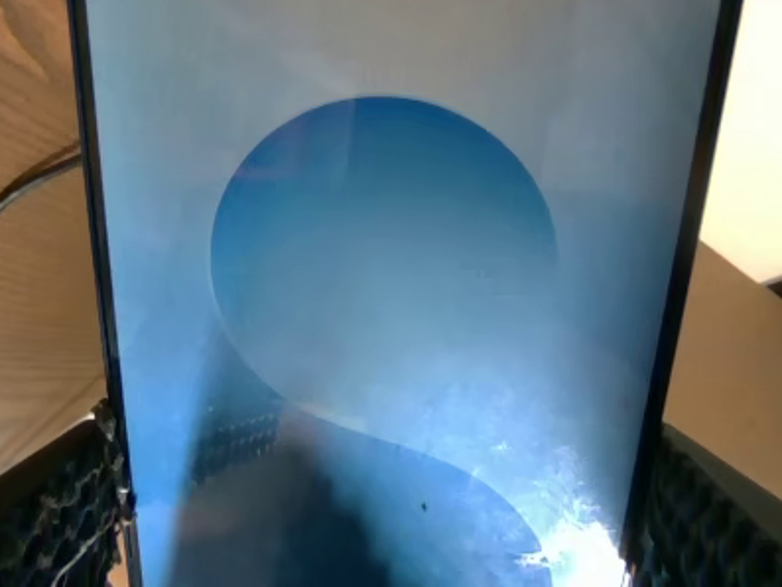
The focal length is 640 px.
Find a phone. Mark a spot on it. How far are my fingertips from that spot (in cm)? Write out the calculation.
Where the fingertips would meet: pixel (374, 459), depth ≈ 9.5 cm
Phone: pixel (404, 64), depth ≈ 7.2 cm
Forward = object depth − fingertip depth = 7.2 − 9.5 = -2.3 cm
Right of the fingertips ≈ 0.4 cm
Down from the fingertips ≈ -5.3 cm
Distance = √(forward² + right² + down²) = √((-2.3)² + 0.4² + (-5.3)²) = 5.8 cm
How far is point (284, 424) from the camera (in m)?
0.087
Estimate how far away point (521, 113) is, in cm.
7.3
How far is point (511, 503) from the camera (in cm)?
8.9
